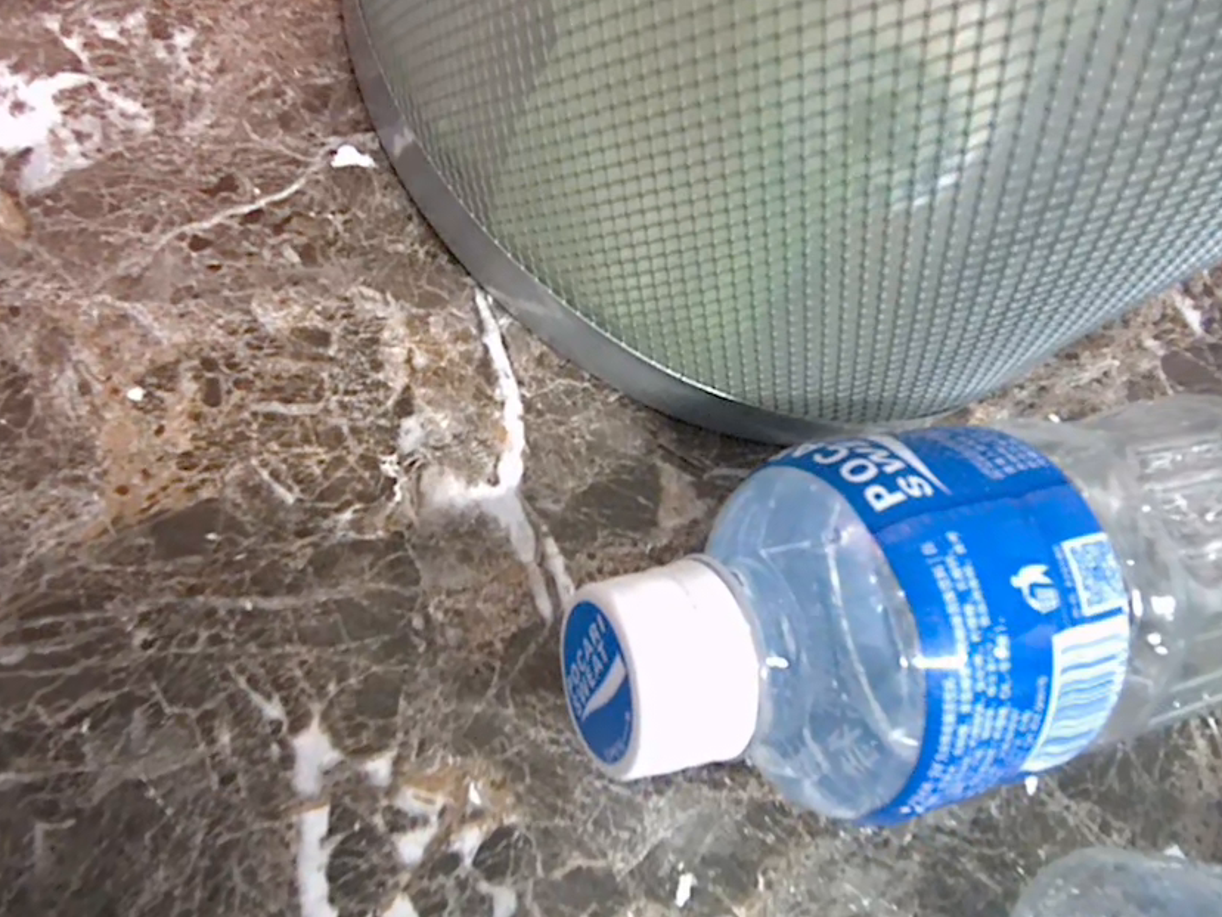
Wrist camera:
Would the blue-labelled bottle at (961, 600) slide through a gap that the white cap at (657, 631) only barely fits through?
Answer:
No.
If the image were flipped left-to-right, on which side of the blue-labelled bottle at (961, 600) would the white cap at (657, 631) be, left or right?
Answer:
Right.
Would a gripper entering from the left border of the photo reach the blue-labelled bottle at (961, 600) sooner than one entering from the right border?
Answer:
No.
